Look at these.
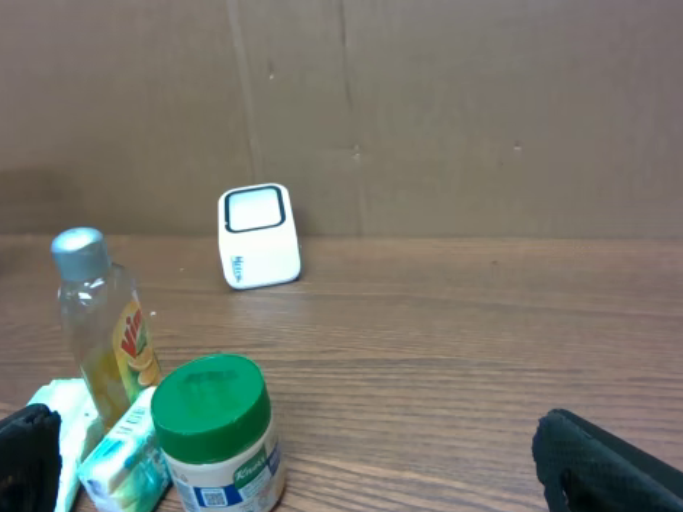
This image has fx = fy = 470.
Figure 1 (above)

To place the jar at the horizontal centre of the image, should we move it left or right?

right

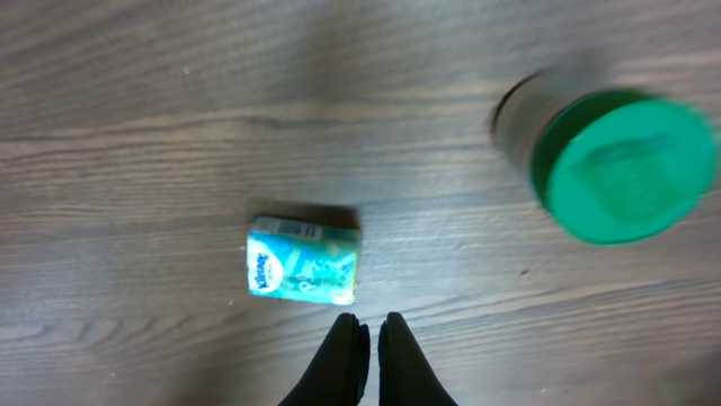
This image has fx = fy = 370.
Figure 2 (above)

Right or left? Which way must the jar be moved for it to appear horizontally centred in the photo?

left

